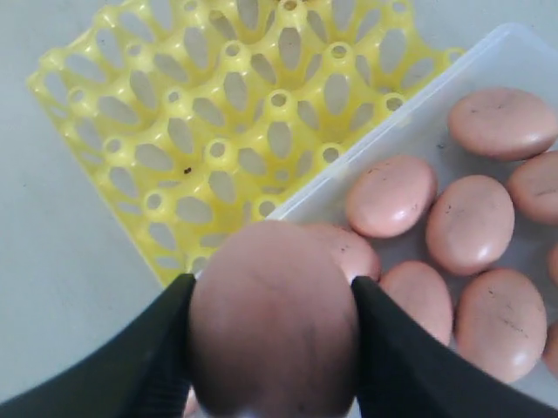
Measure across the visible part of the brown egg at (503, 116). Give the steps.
Real span ≈ 4.2 cm
Endpoints: (503, 87), (503, 160)
Span in pixels = 160 - 87 = 73 px
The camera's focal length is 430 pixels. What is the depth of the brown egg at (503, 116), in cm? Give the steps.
Depth = focal length · real span / span in pixels = 430 · 4.2 / 73 = 24.7 cm
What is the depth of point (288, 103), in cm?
25.9
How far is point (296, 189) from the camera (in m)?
0.253
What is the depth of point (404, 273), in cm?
23.1
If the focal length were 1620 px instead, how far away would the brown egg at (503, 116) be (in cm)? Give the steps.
Depth = focal length · real span / span in pixels = 1620 · 4.2 / 73 = 93.2 cm
